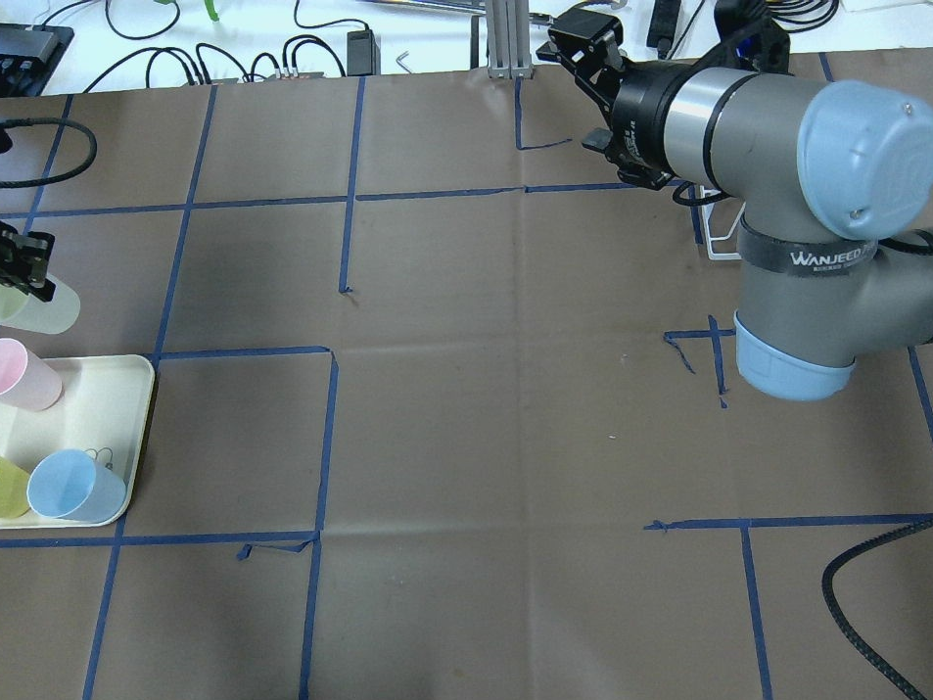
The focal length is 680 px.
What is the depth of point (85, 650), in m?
0.76
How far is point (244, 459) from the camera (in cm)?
83.7
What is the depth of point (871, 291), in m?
0.41
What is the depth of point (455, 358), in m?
0.88
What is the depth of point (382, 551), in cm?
78.6
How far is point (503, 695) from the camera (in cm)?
71.7
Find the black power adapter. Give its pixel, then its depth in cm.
(363, 53), 119.7 cm
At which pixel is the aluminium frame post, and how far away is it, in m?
(509, 59), 1.037 m
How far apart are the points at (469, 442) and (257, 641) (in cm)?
31.9
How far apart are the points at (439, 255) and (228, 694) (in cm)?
58.1
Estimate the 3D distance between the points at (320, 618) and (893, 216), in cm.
68.3
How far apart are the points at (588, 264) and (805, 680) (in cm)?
54.4
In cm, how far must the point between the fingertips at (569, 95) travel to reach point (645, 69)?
13.3
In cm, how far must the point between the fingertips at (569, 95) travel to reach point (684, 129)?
19.9
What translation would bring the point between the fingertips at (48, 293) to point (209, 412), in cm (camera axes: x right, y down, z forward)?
10.8, 13.9, 14.3
